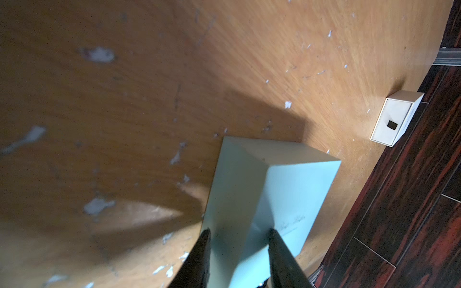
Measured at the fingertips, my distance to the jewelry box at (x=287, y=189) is four centimetres.
